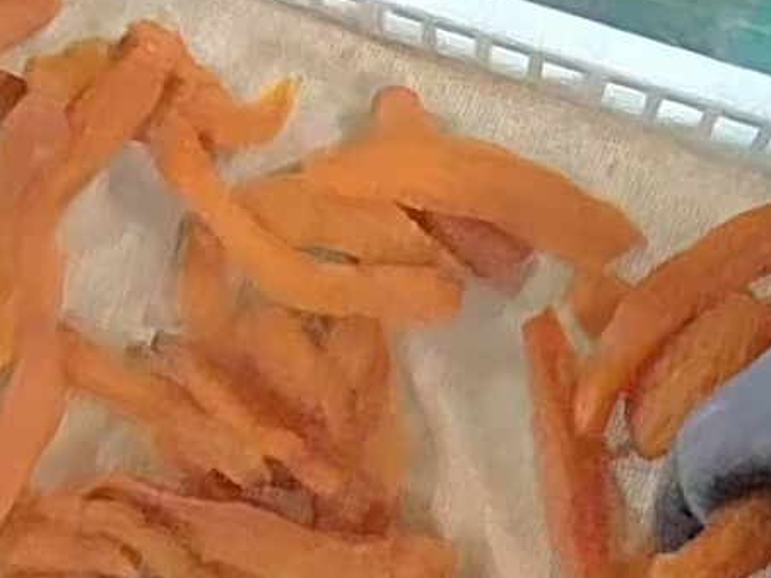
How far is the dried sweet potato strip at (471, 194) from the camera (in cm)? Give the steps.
Opposite edges: (327, 152), (640, 244)
True size ≈ 12.2 cm
Size in pixels = √((640 − 327)² + (244 − 152)²) = 326 px
Focal length ≈ 1220 px
Distance = focal length × true size / size in pixels = 1220 × 12.2 / 326 = 45.7 cm
